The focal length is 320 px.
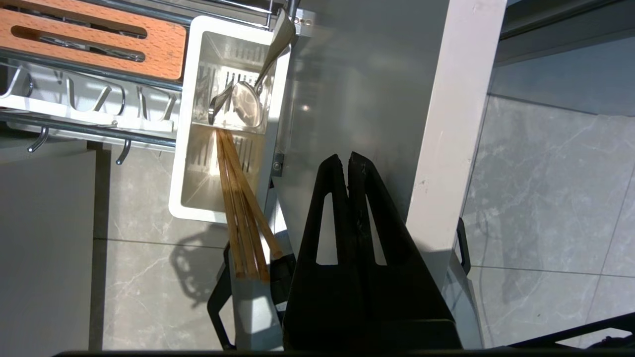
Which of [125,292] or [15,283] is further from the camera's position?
[125,292]

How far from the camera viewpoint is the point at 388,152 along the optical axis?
0.403 feet

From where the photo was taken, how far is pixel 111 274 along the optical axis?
0.848m

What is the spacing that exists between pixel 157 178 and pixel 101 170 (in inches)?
4.93

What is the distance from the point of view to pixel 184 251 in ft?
2.866

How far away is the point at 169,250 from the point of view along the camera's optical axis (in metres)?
0.865

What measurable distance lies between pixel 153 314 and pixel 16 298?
1.367 ft

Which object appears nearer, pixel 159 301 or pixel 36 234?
pixel 36 234

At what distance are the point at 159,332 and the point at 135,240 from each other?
0.937 feet

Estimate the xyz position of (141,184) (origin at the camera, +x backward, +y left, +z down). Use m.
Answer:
(-0.819, 0.439, 0.001)

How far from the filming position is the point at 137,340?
2.974 feet

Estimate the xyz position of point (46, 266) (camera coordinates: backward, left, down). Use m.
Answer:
(-0.595, 0.495, 0.152)

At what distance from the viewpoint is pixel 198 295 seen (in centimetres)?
91.0

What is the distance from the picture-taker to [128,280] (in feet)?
2.824

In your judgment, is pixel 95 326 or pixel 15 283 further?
pixel 95 326

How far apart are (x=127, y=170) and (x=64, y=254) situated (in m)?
0.236

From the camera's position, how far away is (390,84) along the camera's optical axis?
0.424ft

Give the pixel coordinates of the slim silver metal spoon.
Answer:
[248,101]

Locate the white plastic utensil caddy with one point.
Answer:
[186,148]
